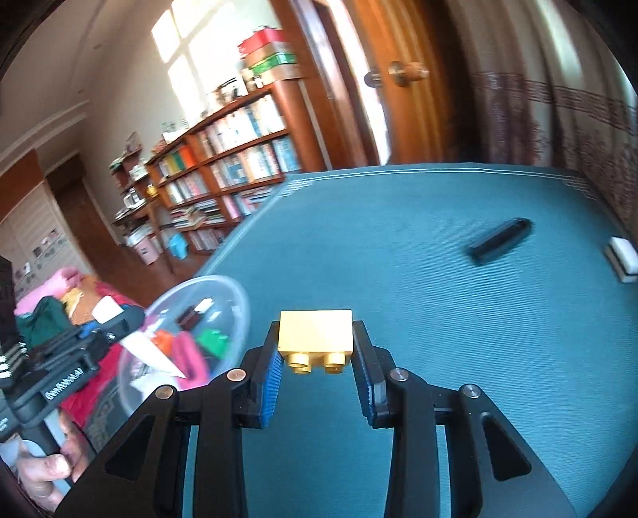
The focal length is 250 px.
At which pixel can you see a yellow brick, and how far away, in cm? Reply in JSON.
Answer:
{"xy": [316, 335], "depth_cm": 9.9}

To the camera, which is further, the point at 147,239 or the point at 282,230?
the point at 147,239

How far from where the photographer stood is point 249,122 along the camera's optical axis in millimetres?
1184

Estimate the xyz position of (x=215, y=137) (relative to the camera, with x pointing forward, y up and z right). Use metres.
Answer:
(1.334, 0.835, -0.645)

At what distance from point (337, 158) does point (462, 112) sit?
0.77 meters

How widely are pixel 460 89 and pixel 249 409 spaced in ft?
3.37

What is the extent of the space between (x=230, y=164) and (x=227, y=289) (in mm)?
1396

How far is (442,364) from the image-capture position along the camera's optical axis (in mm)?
170

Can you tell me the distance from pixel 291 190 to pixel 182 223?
5.945 feet

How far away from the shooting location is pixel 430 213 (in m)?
0.32

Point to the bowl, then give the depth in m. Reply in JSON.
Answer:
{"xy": [235, 303], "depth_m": 0.266}

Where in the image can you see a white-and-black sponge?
[622, 259]

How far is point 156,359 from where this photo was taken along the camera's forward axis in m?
0.17

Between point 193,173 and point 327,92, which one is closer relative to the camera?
point 327,92

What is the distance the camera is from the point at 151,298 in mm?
1903

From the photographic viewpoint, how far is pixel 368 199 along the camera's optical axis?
412 mm

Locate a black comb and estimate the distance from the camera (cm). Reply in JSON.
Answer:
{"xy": [501, 240], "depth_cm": 21.6}

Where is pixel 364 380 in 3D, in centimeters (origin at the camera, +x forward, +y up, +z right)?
(7.6, -3.9, 1.7)

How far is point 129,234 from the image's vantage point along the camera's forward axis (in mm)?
2479

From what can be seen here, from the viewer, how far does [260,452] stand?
160 millimetres

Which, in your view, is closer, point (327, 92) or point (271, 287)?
point (271, 287)
